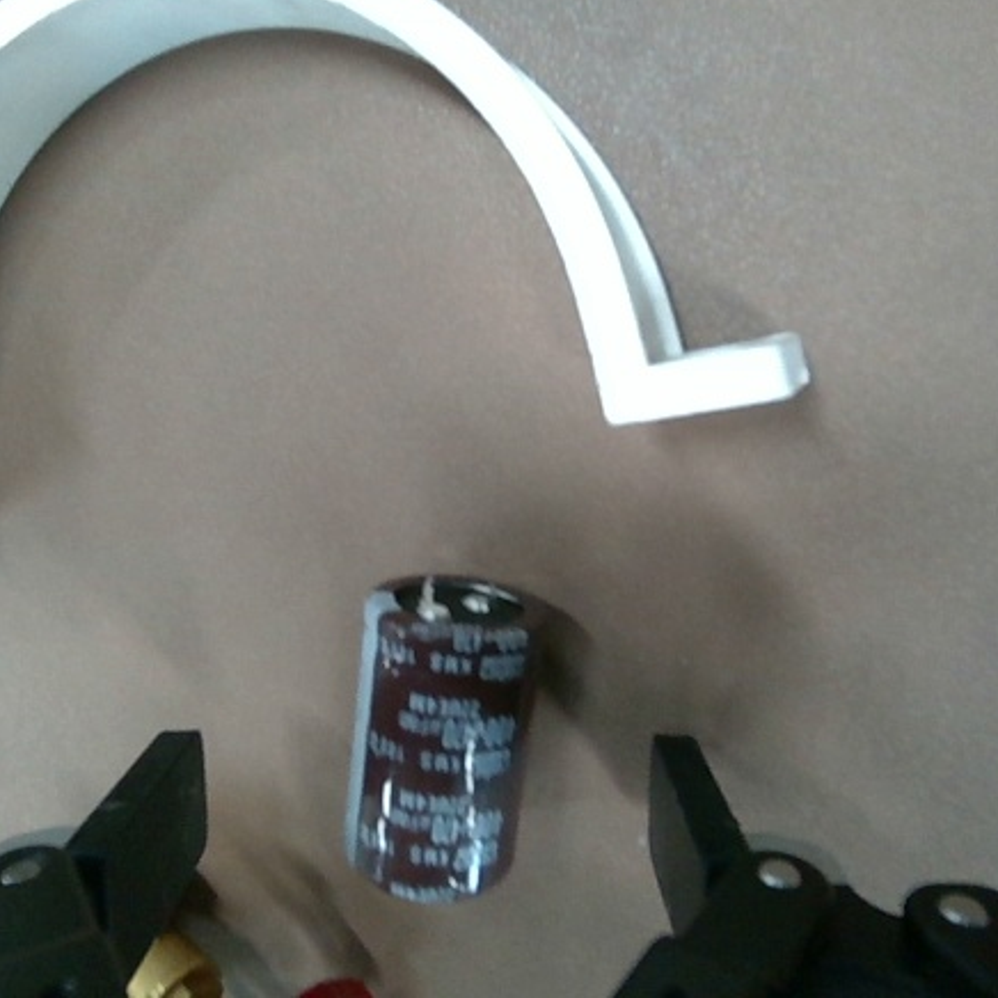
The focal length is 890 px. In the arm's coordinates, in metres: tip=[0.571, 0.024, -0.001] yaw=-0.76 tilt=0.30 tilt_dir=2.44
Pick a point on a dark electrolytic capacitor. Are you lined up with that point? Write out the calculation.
Dark electrolytic capacitor: at (440, 738)
Going straight down, the gripper lands at: (425, 793)
Error right in the image ≈ 0.012 m
Error up in the image ≈ 0.022 m
Image right, in the arm's axes = (cos(yaw), sin(yaw)) = (cos(-0.76), sin(-0.76)) = (0.725, -0.689)
Image up, in the arm's axes = (-sin(yaw), cos(yaw)) = (0.689, 0.725)
Move = error right · image right + error up · image up = 0.012 · (0.725, -0.689) + 0.022 · (0.689, 0.725) = (0.024, 0.008) m
New position = tip + move = (0.571, 0.024) + (0.024, 0.008) = (0.595, 0.032) m
Length of the move = √(0.024² + 0.008²) = 0.025 m
Lined up (within 0.02 m)? 0.025 ≥ 0.02, so no
